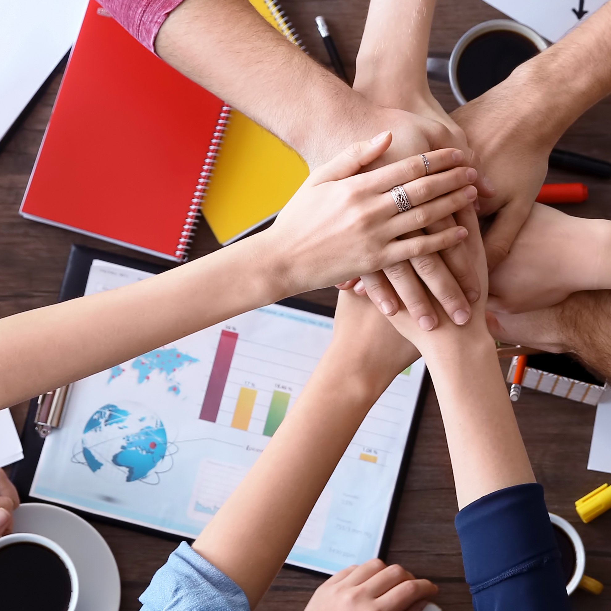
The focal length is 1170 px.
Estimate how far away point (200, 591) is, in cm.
79.2
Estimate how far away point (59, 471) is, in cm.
93.2
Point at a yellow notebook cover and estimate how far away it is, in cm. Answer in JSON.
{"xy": [252, 148], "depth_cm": 95.6}
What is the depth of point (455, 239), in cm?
86.5
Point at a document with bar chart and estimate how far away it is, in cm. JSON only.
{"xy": [221, 432], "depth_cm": 94.2}
